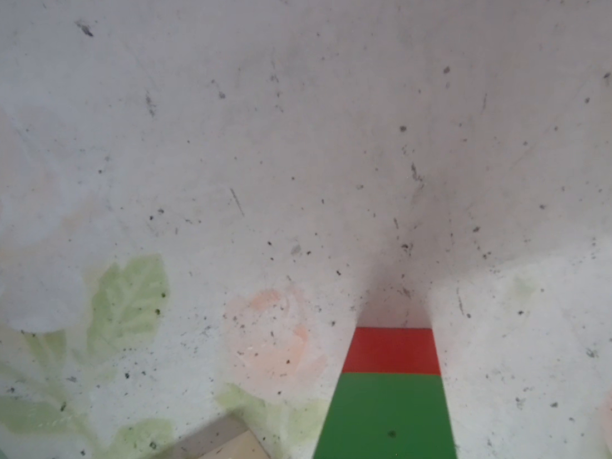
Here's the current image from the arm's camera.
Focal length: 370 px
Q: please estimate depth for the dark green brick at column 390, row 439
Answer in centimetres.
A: 7.9
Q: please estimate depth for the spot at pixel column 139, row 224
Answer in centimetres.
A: 16.8
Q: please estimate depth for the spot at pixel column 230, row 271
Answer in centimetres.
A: 16.0
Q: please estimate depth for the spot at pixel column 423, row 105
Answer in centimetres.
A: 13.4
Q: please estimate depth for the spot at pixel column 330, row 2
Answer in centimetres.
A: 13.9
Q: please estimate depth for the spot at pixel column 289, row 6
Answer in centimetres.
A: 14.3
